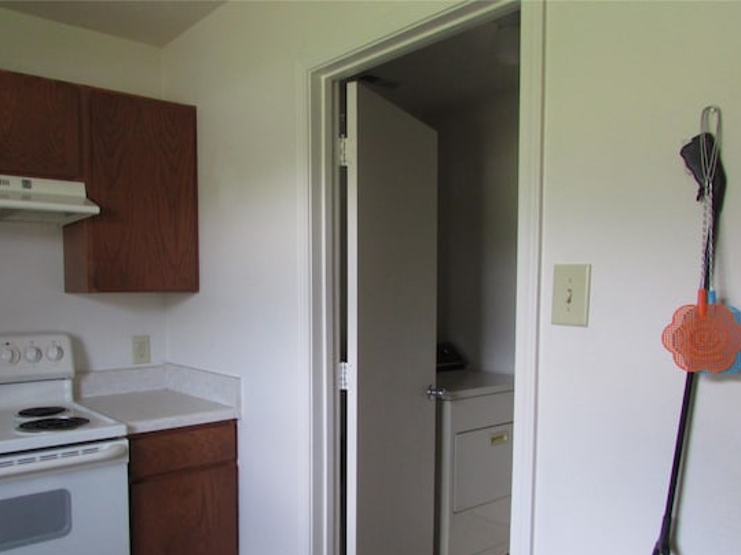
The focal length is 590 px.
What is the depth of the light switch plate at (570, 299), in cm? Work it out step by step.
Edges: (572, 263), (569, 326)
True span ≈ 12.9 cm
Span in pixels = √((572 - 569)² + (326 - 263)²) = 63 px
Distance from the camera = focal length × true span / span in pixels = 590 × 12.9 / 63 = 120.8 cm
